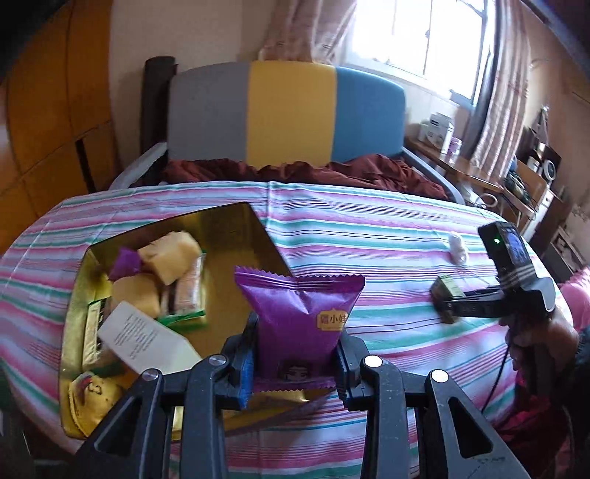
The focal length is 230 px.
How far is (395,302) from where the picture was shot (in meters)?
0.278

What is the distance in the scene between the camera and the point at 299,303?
0.089 m

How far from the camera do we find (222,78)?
0.716m

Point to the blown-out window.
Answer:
[416,40]

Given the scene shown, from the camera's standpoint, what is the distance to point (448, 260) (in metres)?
0.362

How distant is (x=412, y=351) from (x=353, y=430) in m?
0.117

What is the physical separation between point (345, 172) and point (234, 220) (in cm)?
45.9

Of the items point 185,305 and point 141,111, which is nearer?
point 185,305

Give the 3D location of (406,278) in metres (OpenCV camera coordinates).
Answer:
(0.172, 0.031, 0.316)

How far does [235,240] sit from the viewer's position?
1.109ft

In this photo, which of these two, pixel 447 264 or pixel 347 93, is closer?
pixel 447 264

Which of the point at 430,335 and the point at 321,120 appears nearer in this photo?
the point at 430,335

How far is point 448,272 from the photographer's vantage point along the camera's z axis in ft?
1.107

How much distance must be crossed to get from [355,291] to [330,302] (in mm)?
12

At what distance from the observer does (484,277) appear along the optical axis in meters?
0.337

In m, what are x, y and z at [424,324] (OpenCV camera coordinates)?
(0.173, 0.088, 0.254)

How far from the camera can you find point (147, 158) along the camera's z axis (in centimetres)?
68.2

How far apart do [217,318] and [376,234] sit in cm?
29.9
